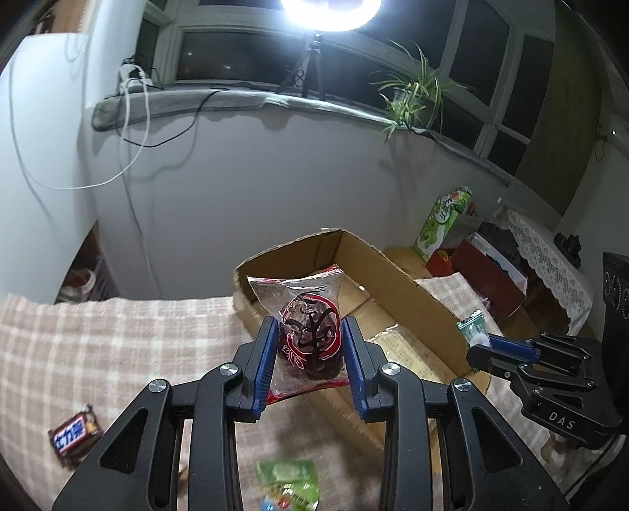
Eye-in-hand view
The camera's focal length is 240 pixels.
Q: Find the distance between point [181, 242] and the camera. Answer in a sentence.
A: Point [181, 242] lies at roughly 62.1 cm from the camera.
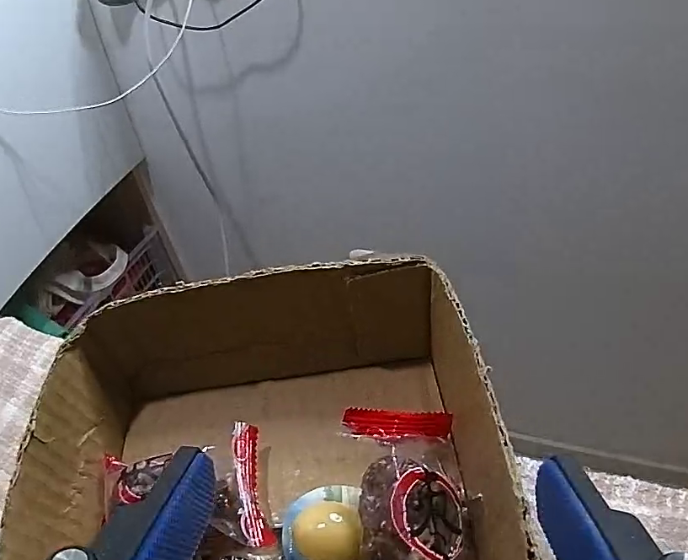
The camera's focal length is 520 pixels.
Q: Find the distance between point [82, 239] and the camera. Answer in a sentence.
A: Point [82, 239] lies at roughly 80.2 cm from the camera.
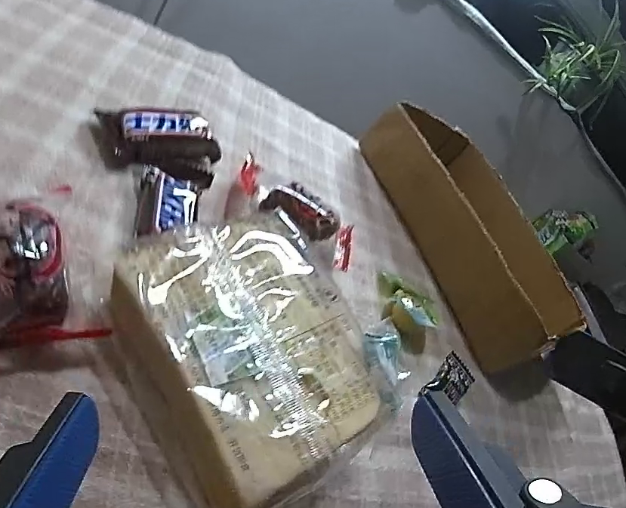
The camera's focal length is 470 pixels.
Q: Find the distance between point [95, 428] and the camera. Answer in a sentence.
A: Point [95, 428] lies at roughly 10.1 cm from the camera.
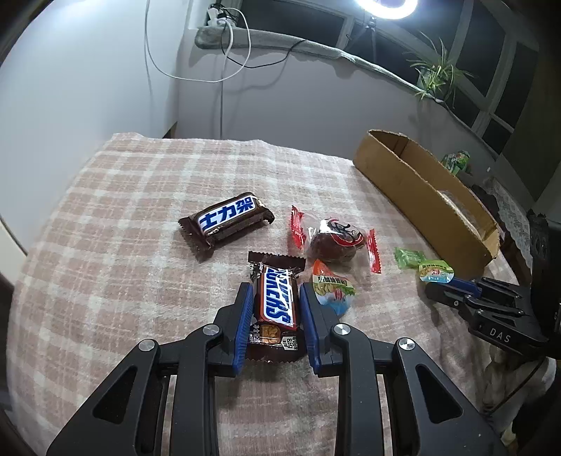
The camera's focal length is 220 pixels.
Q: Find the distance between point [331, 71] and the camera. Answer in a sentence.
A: Point [331, 71] lies at roughly 50.4 cm from the camera.
